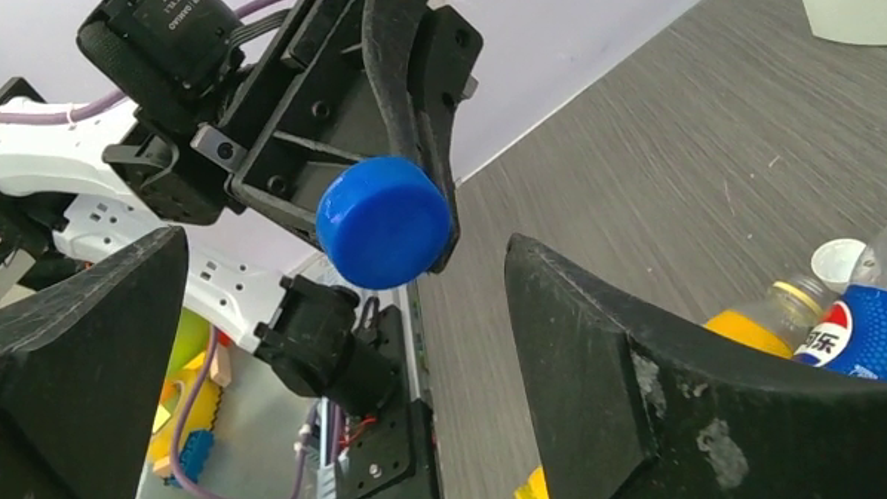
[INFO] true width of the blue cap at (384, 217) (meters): 0.028
